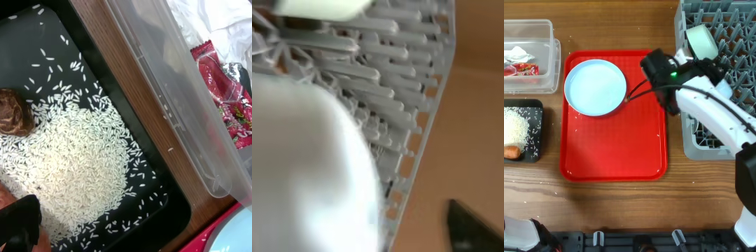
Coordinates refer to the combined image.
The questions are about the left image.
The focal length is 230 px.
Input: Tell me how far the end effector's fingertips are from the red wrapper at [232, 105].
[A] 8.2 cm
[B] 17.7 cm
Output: [B] 17.7 cm
